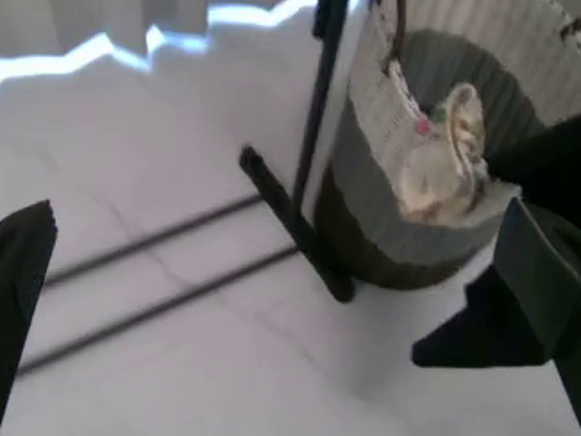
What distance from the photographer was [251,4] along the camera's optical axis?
5.170 ft

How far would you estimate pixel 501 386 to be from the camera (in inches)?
40.70

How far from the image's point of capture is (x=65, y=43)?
4.406 feet

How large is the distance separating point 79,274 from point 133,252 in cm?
10.8

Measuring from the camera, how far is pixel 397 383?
1.01 metres

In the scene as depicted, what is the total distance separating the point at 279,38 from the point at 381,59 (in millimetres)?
806

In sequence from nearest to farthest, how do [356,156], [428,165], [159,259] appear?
[428,165], [356,156], [159,259]

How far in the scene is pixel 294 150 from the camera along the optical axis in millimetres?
1314

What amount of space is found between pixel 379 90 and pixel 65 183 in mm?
688

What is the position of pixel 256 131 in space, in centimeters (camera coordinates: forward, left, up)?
(134.1, 7.9, 19.9)

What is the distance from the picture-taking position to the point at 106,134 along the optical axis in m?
1.26

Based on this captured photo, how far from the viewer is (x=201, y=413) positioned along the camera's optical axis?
919 millimetres

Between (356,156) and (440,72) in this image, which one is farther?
(440,72)

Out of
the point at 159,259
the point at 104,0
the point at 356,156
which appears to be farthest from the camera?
the point at 104,0

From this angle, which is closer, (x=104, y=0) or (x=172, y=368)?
(x=172, y=368)

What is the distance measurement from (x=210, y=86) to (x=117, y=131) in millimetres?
266

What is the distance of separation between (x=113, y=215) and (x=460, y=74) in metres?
0.73

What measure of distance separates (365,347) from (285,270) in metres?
0.21

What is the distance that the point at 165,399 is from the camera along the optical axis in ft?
3.03

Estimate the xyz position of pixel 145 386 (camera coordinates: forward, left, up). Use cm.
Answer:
(93.1, 23.7, -27.8)

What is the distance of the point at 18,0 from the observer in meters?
1.21

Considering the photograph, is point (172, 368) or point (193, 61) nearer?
point (172, 368)

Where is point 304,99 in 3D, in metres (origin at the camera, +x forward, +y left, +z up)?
(1.430, -0.032, 0.288)
